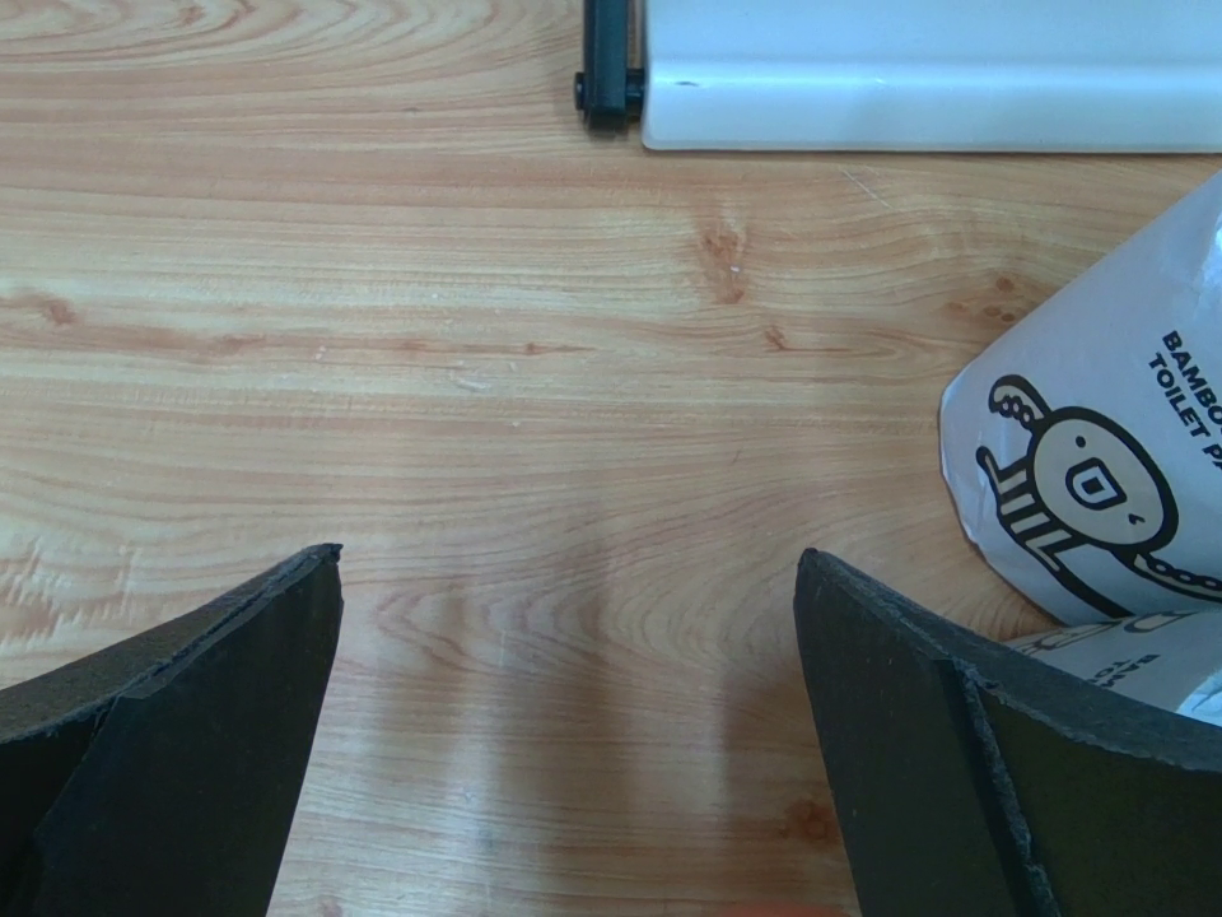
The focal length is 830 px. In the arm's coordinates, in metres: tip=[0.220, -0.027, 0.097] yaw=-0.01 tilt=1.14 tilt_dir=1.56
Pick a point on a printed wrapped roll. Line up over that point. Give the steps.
Printed wrapped roll: pixel (1161, 441)
Spot straight below the gripper: (565, 616)
Gap right in the picture ≈ 0.119 m
Gap up in the picture ≈ 0.028 m
Picture right, in the arm's axes = (cos(yaw), sin(yaw)) = (cos(-0.01), sin(-0.01)) = (1.000, -0.010)
Picture up, in the arm's axes = (-sin(yaw), cos(yaw)) = (0.010, 1.000)
Move = gap right · picture right + gap up · picture up = 0.119 · (1.000, -0.010) + 0.028 · (0.010, 1.000) = (0.119, 0.027) m
Goal = tip + move = (0.220, -0.027) + (0.119, 0.027) = (0.339, 0.000) m
Distance to move = √(0.119² + 0.027²) = 0.122 m
Lined up before moving (within 0.02 m)? 0.122 ≥ 0.02, so no
